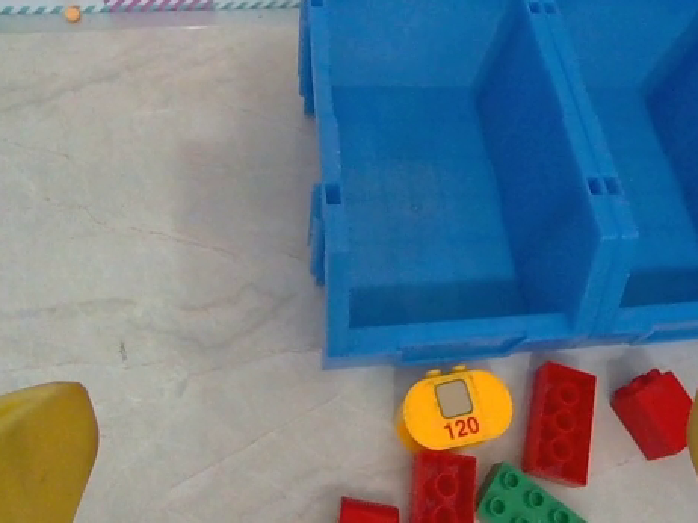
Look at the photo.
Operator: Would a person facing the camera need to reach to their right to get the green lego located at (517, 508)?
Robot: no
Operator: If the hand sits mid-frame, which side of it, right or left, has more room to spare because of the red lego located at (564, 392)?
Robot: left
